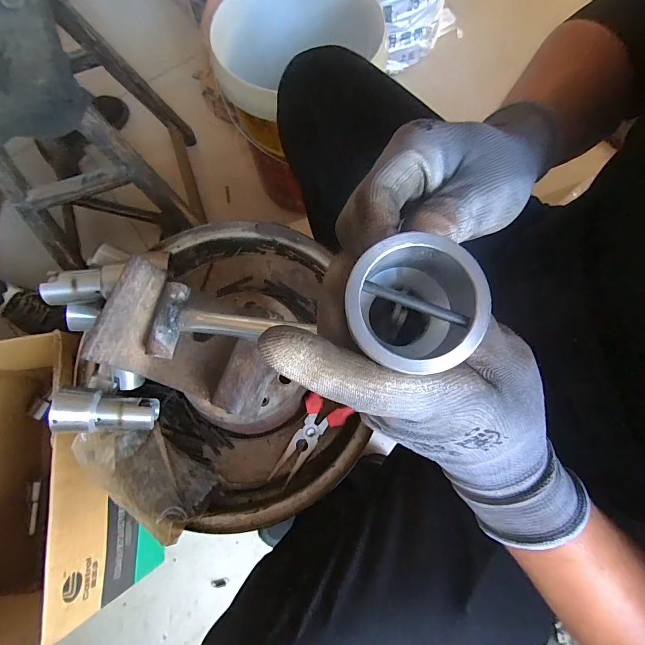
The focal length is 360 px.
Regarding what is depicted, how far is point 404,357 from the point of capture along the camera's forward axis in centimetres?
12.3

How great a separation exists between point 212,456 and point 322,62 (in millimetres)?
471

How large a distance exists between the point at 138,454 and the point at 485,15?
1360 millimetres

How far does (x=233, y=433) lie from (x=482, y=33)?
1244mm

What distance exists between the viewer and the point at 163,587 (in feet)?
2.203

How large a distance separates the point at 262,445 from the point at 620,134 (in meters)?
0.450

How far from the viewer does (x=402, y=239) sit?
129 millimetres

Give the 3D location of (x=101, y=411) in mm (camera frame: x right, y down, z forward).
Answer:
(-233, 94, 384)

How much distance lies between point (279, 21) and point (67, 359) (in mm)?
672

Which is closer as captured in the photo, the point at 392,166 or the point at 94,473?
the point at 392,166

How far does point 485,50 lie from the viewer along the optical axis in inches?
40.48

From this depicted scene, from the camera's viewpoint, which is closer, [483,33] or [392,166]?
[392,166]

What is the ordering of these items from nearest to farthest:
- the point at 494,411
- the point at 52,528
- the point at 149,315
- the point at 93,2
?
the point at 494,411 → the point at 149,315 → the point at 52,528 → the point at 93,2

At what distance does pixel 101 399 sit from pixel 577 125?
0.519m

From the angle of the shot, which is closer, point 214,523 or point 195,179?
point 214,523

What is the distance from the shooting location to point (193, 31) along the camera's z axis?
1.050 metres

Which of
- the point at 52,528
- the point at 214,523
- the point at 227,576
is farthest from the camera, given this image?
the point at 227,576

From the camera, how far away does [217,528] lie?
404mm

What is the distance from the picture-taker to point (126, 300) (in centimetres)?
33.9

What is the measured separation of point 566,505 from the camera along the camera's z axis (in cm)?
18.6

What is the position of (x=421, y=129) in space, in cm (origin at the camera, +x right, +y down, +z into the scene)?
(4.8, -9.4, 17.7)

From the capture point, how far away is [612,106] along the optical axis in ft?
0.954

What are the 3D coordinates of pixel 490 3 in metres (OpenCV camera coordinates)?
(0.479, -0.908, 1.036)
